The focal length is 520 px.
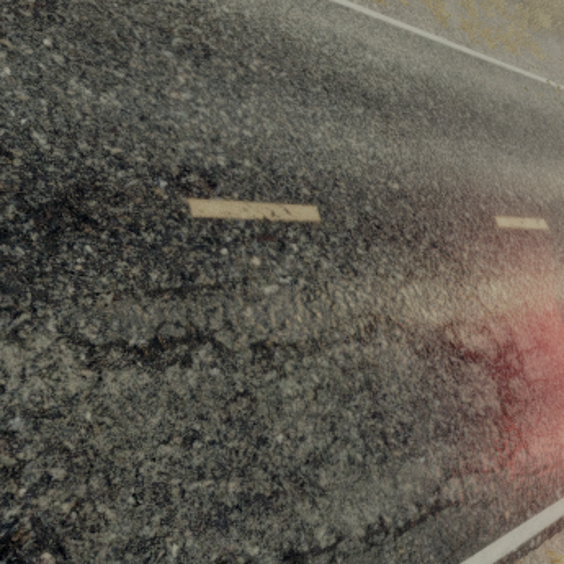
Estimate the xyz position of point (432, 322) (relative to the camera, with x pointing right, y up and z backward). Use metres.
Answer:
(1.61, -0.48, -5.82)

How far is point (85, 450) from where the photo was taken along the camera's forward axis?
3.07m

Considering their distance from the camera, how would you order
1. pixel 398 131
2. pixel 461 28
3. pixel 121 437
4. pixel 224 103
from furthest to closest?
pixel 461 28 > pixel 398 131 > pixel 224 103 > pixel 121 437

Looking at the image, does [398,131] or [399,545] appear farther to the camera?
[398,131]

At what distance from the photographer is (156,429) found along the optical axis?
3.41m

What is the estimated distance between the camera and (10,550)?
261 centimetres

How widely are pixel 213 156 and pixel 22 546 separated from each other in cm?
353

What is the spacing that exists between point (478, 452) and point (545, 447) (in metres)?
1.33

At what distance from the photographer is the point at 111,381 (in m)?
3.36

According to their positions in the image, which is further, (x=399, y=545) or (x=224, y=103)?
(x=224, y=103)

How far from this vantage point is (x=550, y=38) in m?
14.6

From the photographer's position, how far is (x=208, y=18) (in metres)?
5.88

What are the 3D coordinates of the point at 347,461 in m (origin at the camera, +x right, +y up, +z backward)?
(0.54, -1.53, -4.31)

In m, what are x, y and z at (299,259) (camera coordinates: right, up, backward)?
(0.15, 0.19, -4.99)

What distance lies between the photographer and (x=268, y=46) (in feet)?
20.8

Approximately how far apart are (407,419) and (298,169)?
2.73 m

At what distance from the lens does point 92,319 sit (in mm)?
3475

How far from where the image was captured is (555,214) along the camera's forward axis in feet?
29.9

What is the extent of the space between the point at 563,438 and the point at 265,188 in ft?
15.6

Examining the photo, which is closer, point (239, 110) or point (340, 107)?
point (239, 110)

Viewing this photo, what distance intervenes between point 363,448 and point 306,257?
1832 millimetres

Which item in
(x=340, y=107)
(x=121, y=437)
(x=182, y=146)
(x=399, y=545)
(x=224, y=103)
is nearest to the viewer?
(x=121, y=437)

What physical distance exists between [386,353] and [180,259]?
7.43ft
